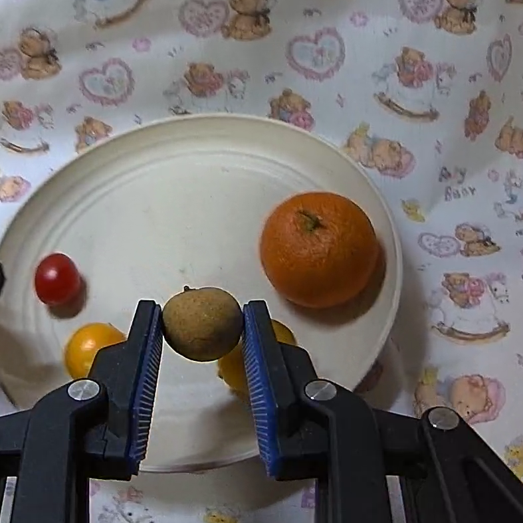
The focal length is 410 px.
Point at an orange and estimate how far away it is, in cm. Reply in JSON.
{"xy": [321, 252], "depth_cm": 14.8}
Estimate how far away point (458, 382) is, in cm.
14.2
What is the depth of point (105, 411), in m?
0.07
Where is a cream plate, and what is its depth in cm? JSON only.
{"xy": [167, 204], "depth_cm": 22.7}
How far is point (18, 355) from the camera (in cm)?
16.4
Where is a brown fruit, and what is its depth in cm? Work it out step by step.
Location: (203, 321)
Endpoints: (199, 288), (206, 361)
Size in pixels = sqrt((206 - 199)**2 + (361 - 288)**2) = 73 px
True size ~ 2.2 cm
Depth = focal length * true size / size in pixels = 410 * 2.2 / 73 = 12.4 cm
